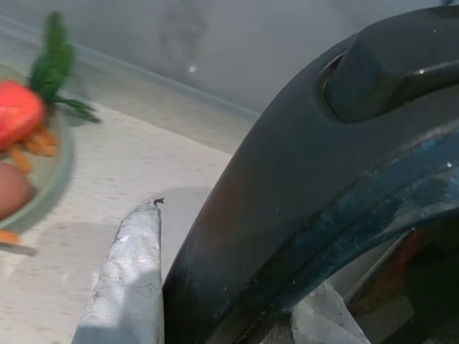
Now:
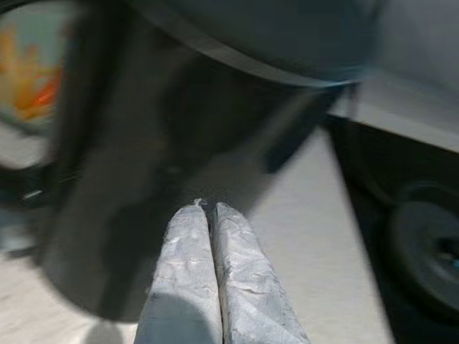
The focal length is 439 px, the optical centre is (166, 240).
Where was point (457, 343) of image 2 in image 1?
out of view
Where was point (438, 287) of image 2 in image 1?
out of view
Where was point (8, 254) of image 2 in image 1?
out of view
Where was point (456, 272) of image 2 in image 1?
out of view
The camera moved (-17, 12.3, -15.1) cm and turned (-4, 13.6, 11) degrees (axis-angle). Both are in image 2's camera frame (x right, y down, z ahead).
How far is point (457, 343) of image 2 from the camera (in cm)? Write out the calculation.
Same point in image 1: out of view, so can't triangulate
Depth ≈ 42.0 cm
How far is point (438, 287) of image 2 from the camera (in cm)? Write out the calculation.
Same point in image 1: out of view, so can't triangulate
Depth ≈ 43.1 cm
